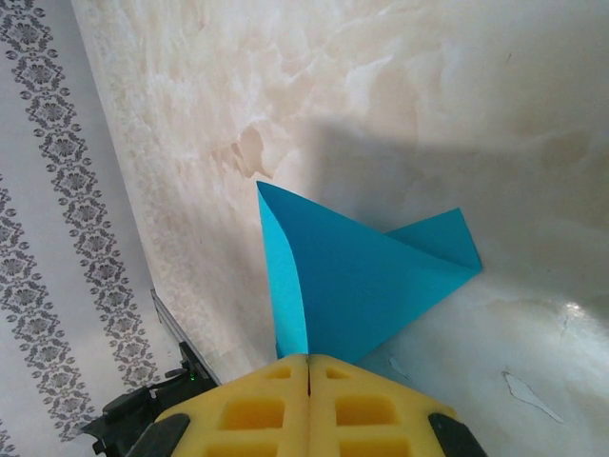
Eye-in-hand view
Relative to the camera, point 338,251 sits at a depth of 0.112 metres.
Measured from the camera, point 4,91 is 0.586 metres away.
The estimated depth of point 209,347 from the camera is 0.447 metres.
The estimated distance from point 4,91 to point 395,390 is 0.755 metres.
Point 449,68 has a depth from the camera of 0.094 metres.
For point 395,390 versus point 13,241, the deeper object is point 13,241.
